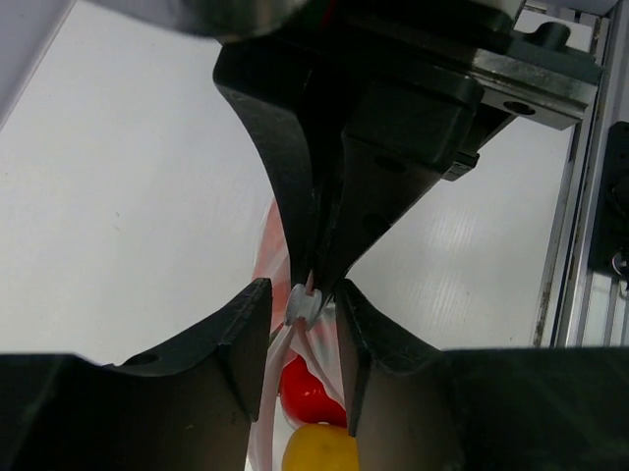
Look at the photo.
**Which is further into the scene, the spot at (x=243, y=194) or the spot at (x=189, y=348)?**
The spot at (x=243, y=194).

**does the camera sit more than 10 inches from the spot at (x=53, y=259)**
Yes.

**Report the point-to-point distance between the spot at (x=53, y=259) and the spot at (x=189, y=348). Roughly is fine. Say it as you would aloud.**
Nineteen inches.

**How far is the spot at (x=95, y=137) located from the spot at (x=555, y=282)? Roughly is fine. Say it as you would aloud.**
Twenty-three inches.

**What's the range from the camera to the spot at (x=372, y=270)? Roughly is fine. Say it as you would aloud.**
Eighteen inches.

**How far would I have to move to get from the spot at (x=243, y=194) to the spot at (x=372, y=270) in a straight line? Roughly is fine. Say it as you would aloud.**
Seven inches.

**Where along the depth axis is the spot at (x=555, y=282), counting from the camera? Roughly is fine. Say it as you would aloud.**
Seventeen inches.

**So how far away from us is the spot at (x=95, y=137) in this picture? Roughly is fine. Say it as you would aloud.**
Nineteen inches.

